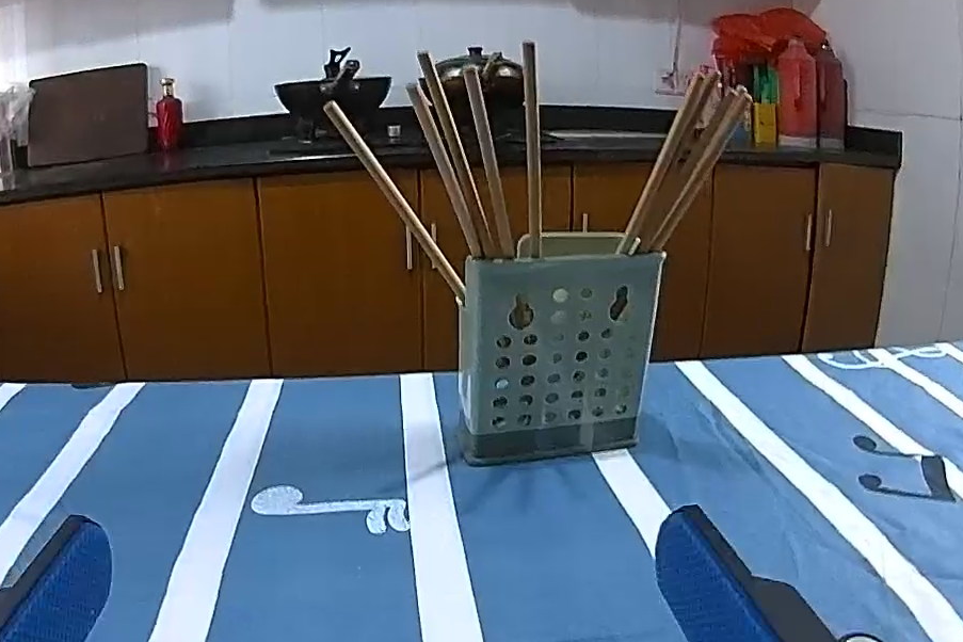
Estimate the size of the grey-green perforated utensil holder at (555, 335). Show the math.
Actual span ≈ 15.4 cm
Edges: (561, 234), (561, 454)
Span in the image = 454 - 234 = 220 px
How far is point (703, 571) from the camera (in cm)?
9.1
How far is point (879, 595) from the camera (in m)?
0.260
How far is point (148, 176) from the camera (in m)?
1.446
